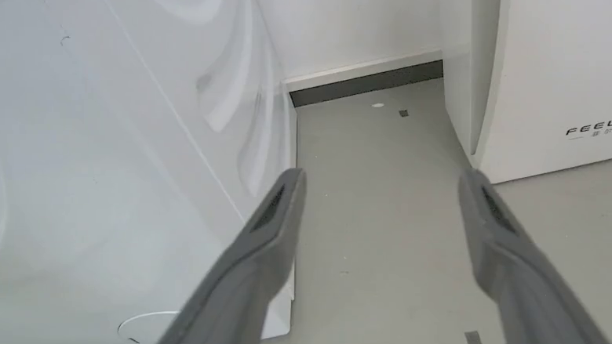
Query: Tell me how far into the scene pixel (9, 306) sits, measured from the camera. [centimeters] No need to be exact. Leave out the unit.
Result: 41
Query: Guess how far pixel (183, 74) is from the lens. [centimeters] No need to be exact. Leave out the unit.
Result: 34
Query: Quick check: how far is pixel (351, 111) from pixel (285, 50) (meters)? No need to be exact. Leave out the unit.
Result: 0.18
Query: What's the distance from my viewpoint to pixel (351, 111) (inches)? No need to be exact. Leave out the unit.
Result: 32
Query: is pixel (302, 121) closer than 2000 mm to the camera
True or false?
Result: true
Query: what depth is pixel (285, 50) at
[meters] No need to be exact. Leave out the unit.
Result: 0.79
